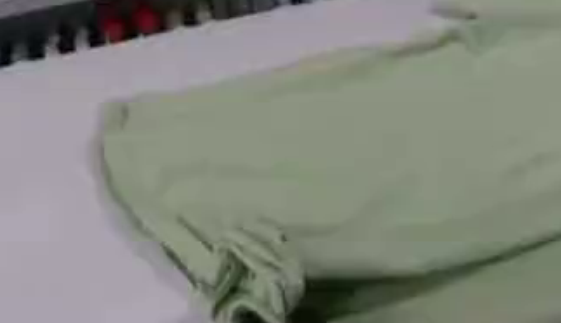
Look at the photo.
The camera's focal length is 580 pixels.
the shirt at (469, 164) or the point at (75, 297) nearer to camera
That's the point at (75, 297).
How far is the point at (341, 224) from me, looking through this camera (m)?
Looks like 0.287 metres.
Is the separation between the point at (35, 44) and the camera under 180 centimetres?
Yep
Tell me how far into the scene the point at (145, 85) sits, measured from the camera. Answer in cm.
Depth: 47.9 centimetres.
